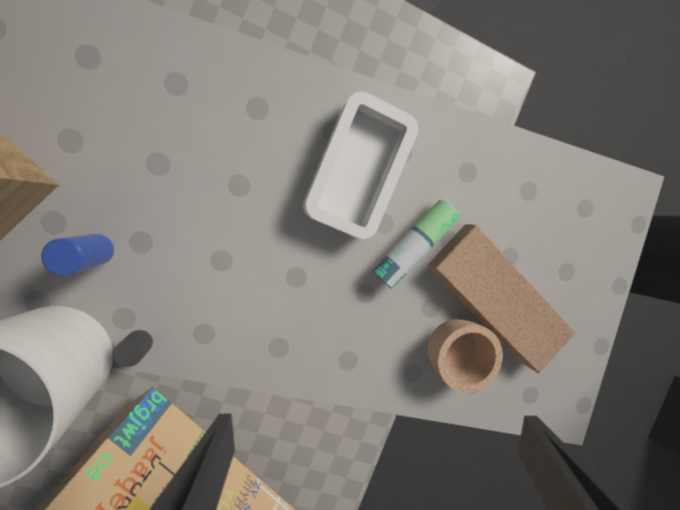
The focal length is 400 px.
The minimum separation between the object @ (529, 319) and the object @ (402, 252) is 1.0 cm.
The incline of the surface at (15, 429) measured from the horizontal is 87 degrees.
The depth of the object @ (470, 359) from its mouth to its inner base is 2.3 cm.
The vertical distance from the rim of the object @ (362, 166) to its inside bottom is 1.4 cm.
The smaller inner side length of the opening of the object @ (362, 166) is 3.3 cm.
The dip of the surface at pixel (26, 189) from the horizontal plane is 90 degrees.
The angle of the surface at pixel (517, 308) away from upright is 90 degrees.
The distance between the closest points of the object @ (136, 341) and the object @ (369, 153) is 12.3 cm.
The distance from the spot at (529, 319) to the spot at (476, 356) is 4.5 cm.
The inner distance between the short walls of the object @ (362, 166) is 6.7 cm.
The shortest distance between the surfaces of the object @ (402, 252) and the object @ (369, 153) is 1.8 cm.
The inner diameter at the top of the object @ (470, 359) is 3.6 cm.
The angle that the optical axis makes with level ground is 78 degrees.
